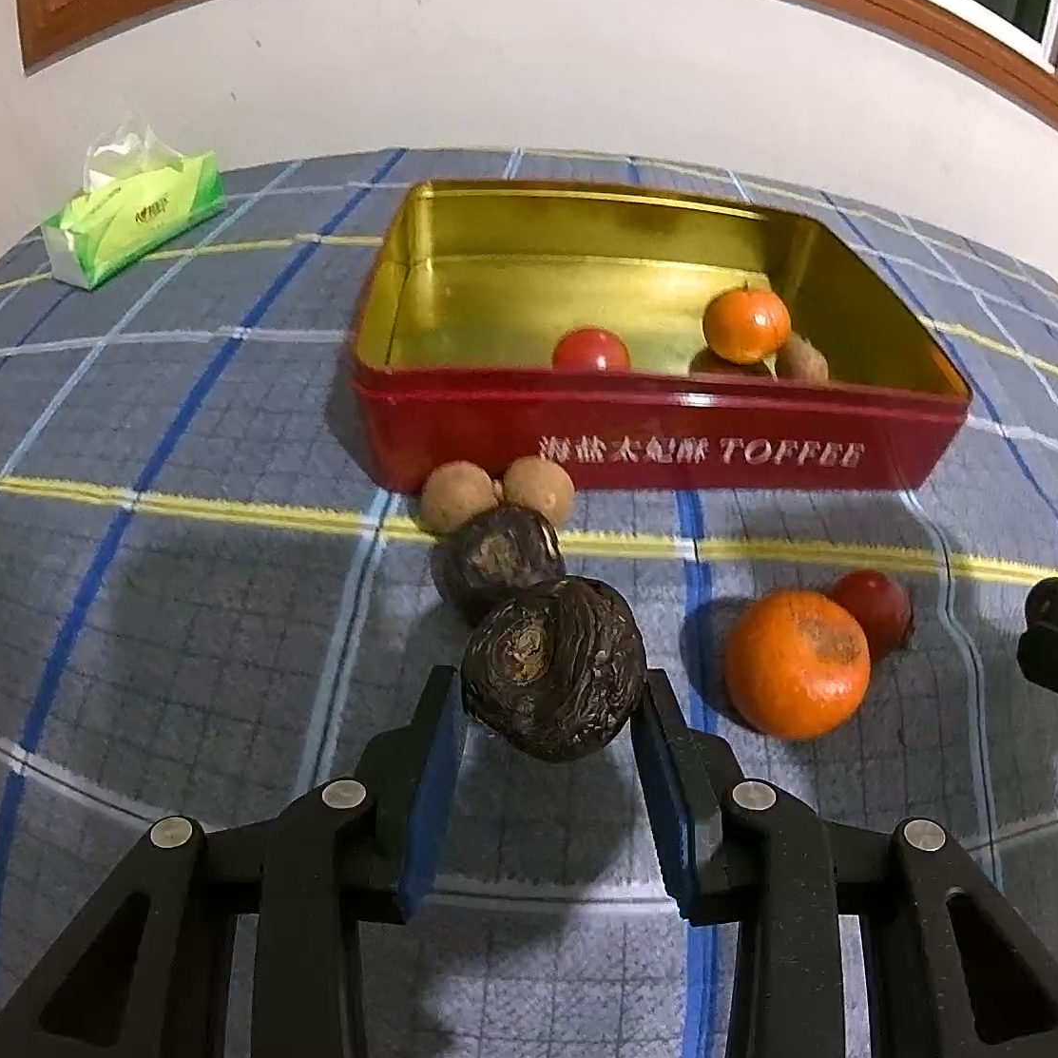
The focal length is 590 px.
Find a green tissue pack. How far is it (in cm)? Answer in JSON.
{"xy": [144, 194], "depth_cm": 29.2}
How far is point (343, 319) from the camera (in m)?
0.26
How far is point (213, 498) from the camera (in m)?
0.19
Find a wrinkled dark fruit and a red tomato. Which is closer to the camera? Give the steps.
Wrinkled dark fruit: pixel (555, 666), depth ≈ 11.0 cm
Red tomato: pixel (587, 349), depth ≈ 21.3 cm
Compare the depths: 11.0 < 21.3
Answer: wrinkled dark fruit
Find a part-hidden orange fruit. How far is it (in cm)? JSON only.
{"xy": [793, 658], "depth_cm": 13.5}
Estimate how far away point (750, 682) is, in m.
0.14
